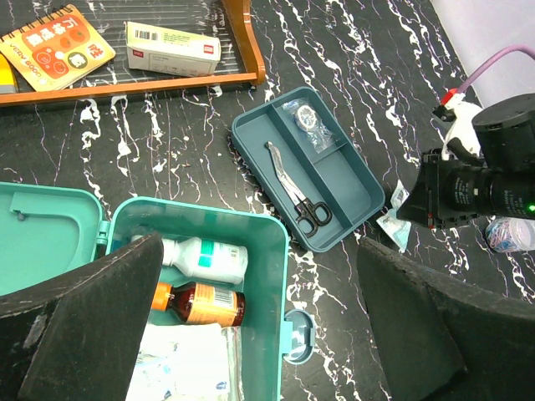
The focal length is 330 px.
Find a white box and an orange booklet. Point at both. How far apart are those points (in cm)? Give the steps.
White box: pixel (156, 49), depth ≈ 39.3 cm
Orange booklet: pixel (54, 50), depth ≈ 39.3 cm
Offset in the image plane ≈ 12.5 cm
Depth offset = 39.3 - 39.3 = 0.0 cm
Total distance = sqrt(offset in the image plane^2 + depth offset^2) = sqrt(12.5^2 + 0.0^2) = 12.5 cm
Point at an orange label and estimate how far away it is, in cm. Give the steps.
Location: (214, 305)
Edge pixels: (192, 302), (237, 313)
Apparent size = sqrt((237 - 192)^2 + (313 - 302)^2) = 46 px
Real size ≈ 4.9 cm
Distance from the camera = focal length * real size / apparent size = 330 * 4.9 / 46 = 35.2 cm
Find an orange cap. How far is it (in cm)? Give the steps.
Location: (162, 304)
Edge pixels: (158, 309), (164, 283)
Apparent size = sqrt((164 - 158)^2 + (309 - 283)^2) = 27 px
Real size ≈ 2.7 cm
Distance from the camera = focal length * real size / apparent size = 330 * 2.7 / 27 = 33.0 cm
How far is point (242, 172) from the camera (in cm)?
45.1
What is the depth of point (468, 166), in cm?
37.6
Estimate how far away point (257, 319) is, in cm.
33.3
